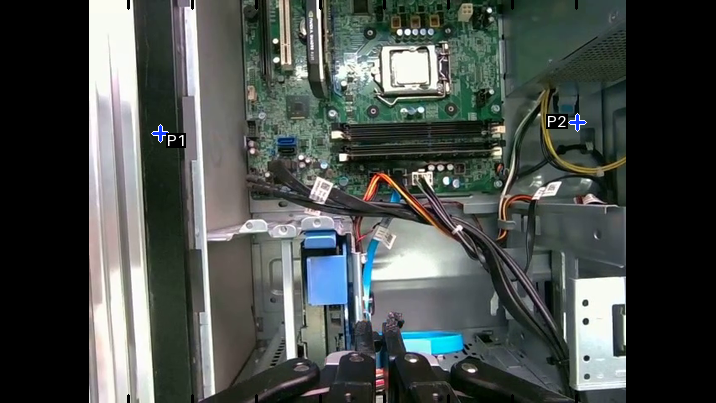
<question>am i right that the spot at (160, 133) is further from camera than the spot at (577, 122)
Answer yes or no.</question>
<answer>no</answer>
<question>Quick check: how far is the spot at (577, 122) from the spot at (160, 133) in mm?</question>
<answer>363 mm</answer>
